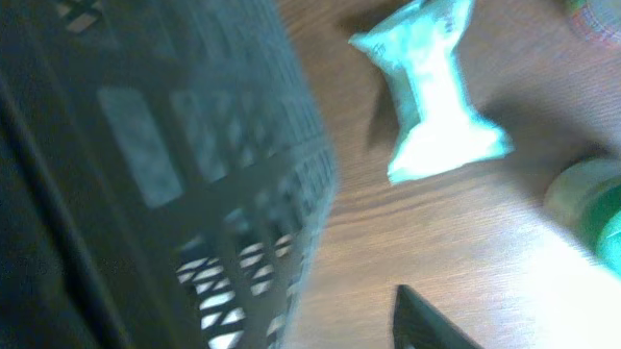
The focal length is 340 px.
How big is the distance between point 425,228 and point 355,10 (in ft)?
0.62

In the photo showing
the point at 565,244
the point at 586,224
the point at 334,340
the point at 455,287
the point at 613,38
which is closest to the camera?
the point at 586,224

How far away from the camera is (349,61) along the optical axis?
0.913 feet

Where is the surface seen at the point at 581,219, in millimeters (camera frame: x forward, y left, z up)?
(202, -159, -26)

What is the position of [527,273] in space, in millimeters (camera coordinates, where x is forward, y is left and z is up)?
(278, -177, -81)

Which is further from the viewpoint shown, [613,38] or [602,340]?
[602,340]

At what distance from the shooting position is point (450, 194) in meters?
0.28

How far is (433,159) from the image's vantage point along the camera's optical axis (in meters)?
0.25

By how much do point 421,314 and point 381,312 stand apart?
27.1cm

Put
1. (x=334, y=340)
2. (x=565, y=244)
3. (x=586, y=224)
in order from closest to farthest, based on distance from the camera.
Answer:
1. (x=586, y=224)
2. (x=565, y=244)
3. (x=334, y=340)

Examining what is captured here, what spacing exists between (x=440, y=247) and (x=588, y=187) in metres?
0.12

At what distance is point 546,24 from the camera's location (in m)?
0.24

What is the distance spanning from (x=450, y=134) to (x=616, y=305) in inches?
7.58

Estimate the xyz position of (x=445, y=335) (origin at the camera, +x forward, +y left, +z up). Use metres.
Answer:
(0.066, -0.026, -0.031)

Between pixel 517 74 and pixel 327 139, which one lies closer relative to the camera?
pixel 517 74

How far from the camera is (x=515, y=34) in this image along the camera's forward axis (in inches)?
9.55

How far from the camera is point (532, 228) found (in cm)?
26.9

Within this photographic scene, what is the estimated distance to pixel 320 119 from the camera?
294 mm

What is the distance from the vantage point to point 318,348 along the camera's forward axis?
0.35m

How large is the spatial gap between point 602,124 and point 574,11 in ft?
0.26

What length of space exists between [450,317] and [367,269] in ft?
0.28

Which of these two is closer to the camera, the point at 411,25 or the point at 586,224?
the point at 586,224

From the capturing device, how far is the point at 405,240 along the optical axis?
0.30m
